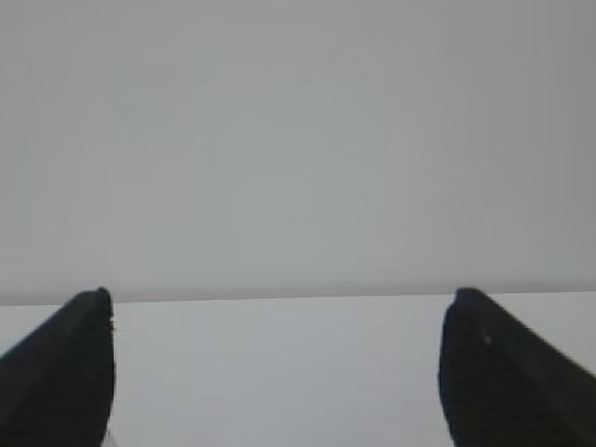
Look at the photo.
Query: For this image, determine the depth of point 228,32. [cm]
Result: about 52 centimeters
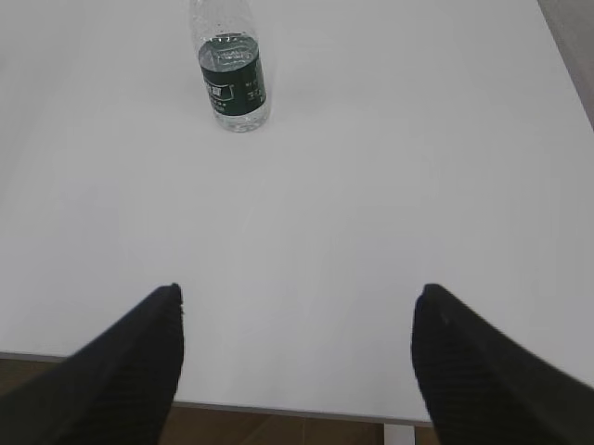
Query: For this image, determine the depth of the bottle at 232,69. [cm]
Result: about 42 centimeters
